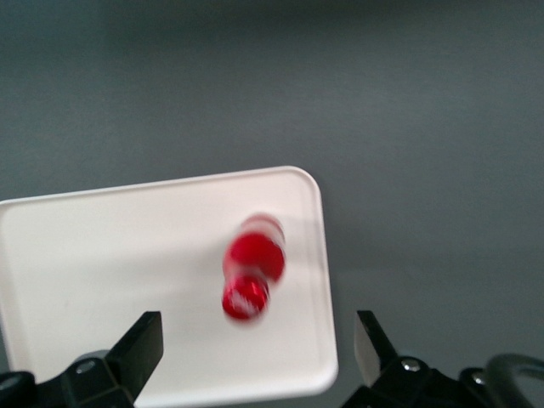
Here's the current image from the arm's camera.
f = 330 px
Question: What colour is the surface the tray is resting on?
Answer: The surface is dark grey.

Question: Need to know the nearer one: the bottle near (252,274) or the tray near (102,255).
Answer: bottle

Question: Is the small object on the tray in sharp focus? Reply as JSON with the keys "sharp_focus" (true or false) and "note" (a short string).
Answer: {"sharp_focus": false, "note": "The object on the tray looks blurry."}

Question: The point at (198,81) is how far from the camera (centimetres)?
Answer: 35.5

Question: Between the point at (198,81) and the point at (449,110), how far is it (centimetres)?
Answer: 27.8

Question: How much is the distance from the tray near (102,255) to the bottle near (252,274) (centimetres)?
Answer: 25.2

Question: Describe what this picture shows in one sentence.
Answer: A small bottle sits on a rounded-corner tray on a plain surface, with the black fingers of a gripper visible at the bottom of the view.

